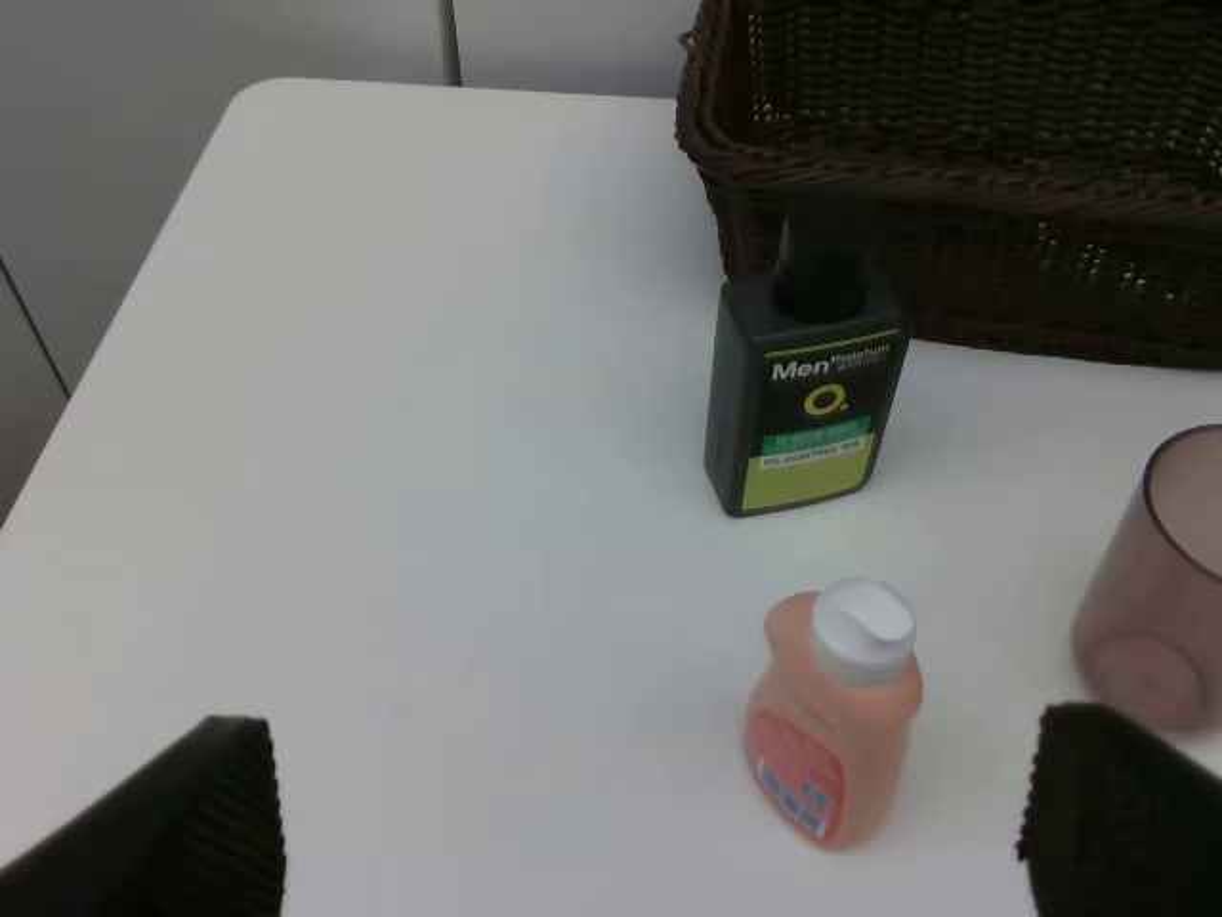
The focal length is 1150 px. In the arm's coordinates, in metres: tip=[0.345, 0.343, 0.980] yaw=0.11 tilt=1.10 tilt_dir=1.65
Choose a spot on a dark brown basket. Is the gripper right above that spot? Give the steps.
Dark brown basket: pixel (955, 172)
Where the gripper would land: below the picture
Gap right in the picture: about 0.155 m
Gap up in the picture: about 0.362 m
Picture right, in the arm's axes = (cos(yaw), sin(yaw)) = (cos(0.11), sin(0.11)) = (0.994, 0.110)
Picture up, in the arm's axes = (-sin(yaw), cos(yaw)) = (-0.110, 0.994)
Move = gap right * picture right + gap up * picture up = 0.155 * (0.994, 0.110) + 0.362 * (-0.110, 0.994) = (0.114, 0.377) m
Goal = tip + move = (0.345, 0.343) + (0.114, 0.377) = (0.459, 0.720) m
Distance to move = sqrt(0.114^2 + 0.377^2) = 0.394 m
Lined up (within 0.02 m)? 0.394 >= 0.02, so no
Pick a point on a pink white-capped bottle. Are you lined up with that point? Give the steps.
Pink white-capped bottle: pixel (831, 726)
Where the gripper would land: below the picture
Gap right in the picture: about 0.081 m
Gap up in the picture: about 0.123 m
Picture right, in the arm's axes = (cos(yaw), sin(yaw)) = (cos(0.11), sin(0.11)) = (0.994, 0.110)
Picture up, in the arm's axes = (-sin(yaw), cos(yaw)) = (-0.110, 0.994)
Move = gap right * picture right + gap up * picture up = 0.081 * (0.994, 0.110) + 0.123 * (-0.110, 0.994) = (0.067, 0.131) m
Goal = tip + move = (0.345, 0.343) + (0.067, 0.131) = (0.412, 0.474) m
Distance to move = sqrt(0.067^2 + 0.131^2) = 0.147 m
Lined up (within 0.02 m)? 0.147 >= 0.02, so no
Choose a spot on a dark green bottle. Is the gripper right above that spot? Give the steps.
Dark green bottle: pixel (802, 402)
Where the gripper would land: below the picture
Gap right in the picture: about 0.088 m
Gap up in the picture: about 0.270 m
Picture right, in the arm's axes = (cos(yaw), sin(yaw)) = (cos(0.11), sin(0.11)) = (0.994, 0.110)
Picture up, in the arm's axes = (-sin(yaw), cos(yaw)) = (-0.110, 0.994)
Move = gap right * picture right + gap up * picture up = 0.088 * (0.994, 0.110) + 0.270 * (-0.110, 0.994) = (0.058, 0.278) m
Goal = tip + move = (0.345, 0.343) + (0.058, 0.278) = (0.403, 0.621) m
Distance to move = sqrt(0.058^2 + 0.278^2) = 0.284 m
Lined up (within 0.02 m)? 0.284 >= 0.02, so no
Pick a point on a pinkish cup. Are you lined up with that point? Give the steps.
Pinkish cup: pixel (1156, 593)
Where the gripper would land: below the picture
Gap right in the picture: about 0.198 m
Gap up in the picture: about 0.169 m
Picture right, in the arm's axes = (cos(yaw), sin(yaw)) = (cos(0.11), sin(0.11)) = (0.994, 0.110)
Picture up, in the arm's axes = (-sin(yaw), cos(yaw)) = (-0.110, 0.994)
Move = gap right * picture right + gap up * picture up = 0.198 * (0.994, 0.110) + 0.169 * (-0.110, 0.994) = (0.178, 0.190) m
Goal = tip + move = (0.345, 0.343) + (0.178, 0.190) = (0.523, 0.533) m
Distance to move = sqrt(0.178^2 + 0.190^2) = 0.260 m
Lined up (within 0.02 m)? 0.260 >= 0.02, so no
